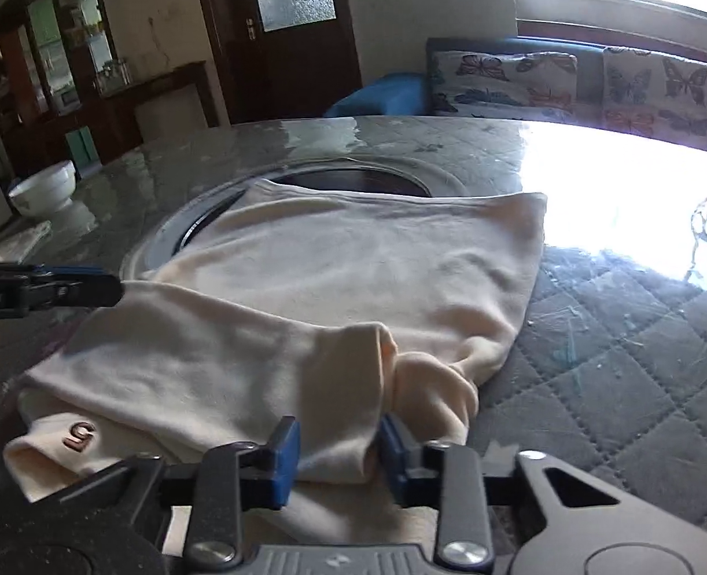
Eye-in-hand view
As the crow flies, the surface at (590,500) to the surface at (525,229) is 25cm.
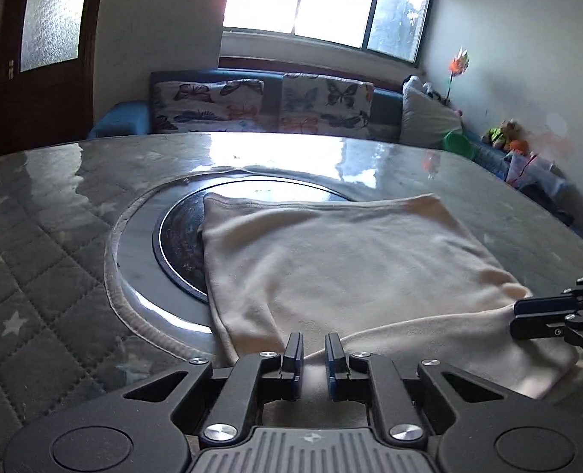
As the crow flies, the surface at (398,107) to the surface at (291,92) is 86cm.
